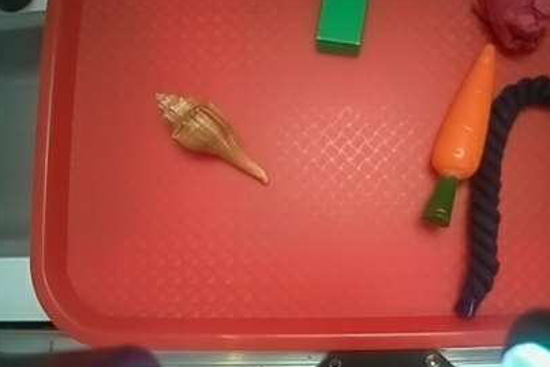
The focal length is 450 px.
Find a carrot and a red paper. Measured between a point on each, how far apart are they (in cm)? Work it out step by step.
Carrot: pixel (463, 124), depth ≈ 28.1 cm
Red paper: pixel (517, 10), depth ≈ 27.4 cm
Gap in the image plane ≈ 7.9 cm
Depth gap = 28.1 - 27.4 = 0.7 cm
Distance = √(gap in the image plane² + depth gap²) = √(7.9² + 0.7²) = 7.9 cm
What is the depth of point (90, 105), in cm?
29.9
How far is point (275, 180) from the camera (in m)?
0.29
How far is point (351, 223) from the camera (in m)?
0.29
